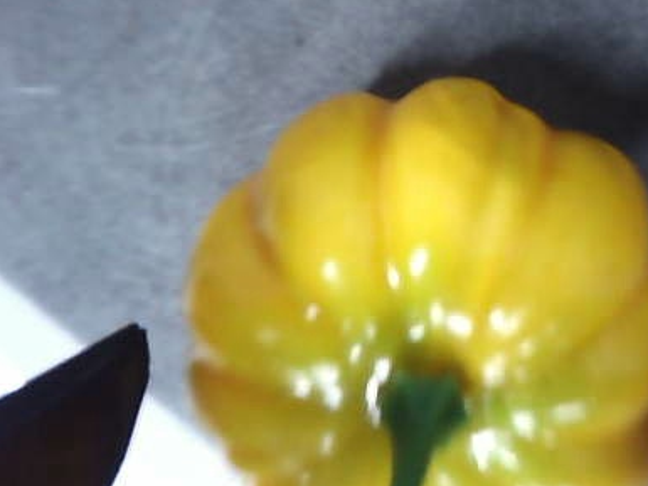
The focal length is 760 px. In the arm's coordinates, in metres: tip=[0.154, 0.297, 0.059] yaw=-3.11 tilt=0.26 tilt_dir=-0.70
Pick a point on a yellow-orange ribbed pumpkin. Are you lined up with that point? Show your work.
Yellow-orange ribbed pumpkin: pixel (431, 303)
Where the gripper would land: (416, 348)
Offset right in the picture ≈ 0.005 m
Offset up in the picture ≈ 0.014 m
Picture right, in the arm's axes = (cos(yaw), sin(yaw)) = (cos(-3.11), sin(-3.11)) = (-1.000, -0.032)
Picture up, in the arm's axes = (-sin(yaw), cos(yaw)) = (0.032, -1.000)
Move = offset right × picture right + offset up × picture up = 0.005 × (-1.000, -0.032) + 0.014 × (0.032, -1.000) = (-0.005, -0.014) m
Target = tip + move = (0.154, 0.297) + (-0.005, -0.014) = (0.149, 0.283) m
Distance to move = √((-0.005)² + (-0.014)²) = 0.015 m
Lined up (within 0.02 m)? 0.015 < 0.02, so yes
